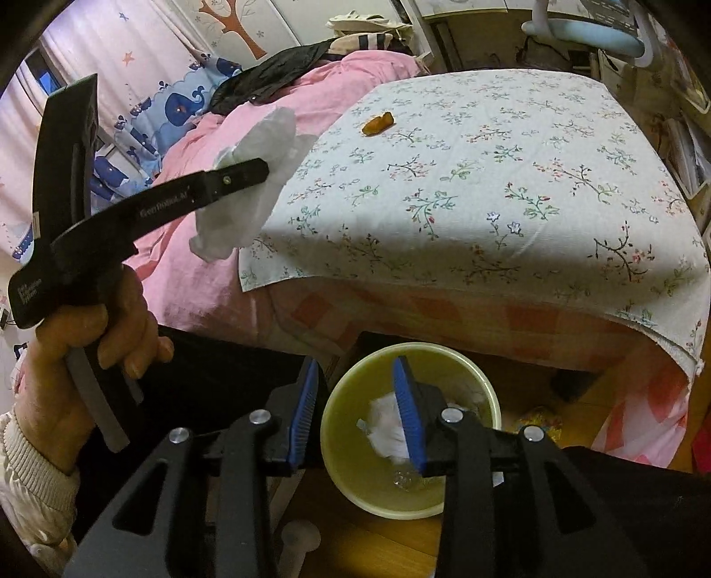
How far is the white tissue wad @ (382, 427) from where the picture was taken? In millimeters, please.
400 mm.

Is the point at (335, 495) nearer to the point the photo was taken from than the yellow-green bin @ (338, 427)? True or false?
False.

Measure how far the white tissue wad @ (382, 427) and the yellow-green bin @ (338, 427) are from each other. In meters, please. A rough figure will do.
0.09 m.

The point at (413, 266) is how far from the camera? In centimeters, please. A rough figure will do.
24 cm.

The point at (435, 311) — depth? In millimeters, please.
319 mm.

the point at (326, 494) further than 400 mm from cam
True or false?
True.

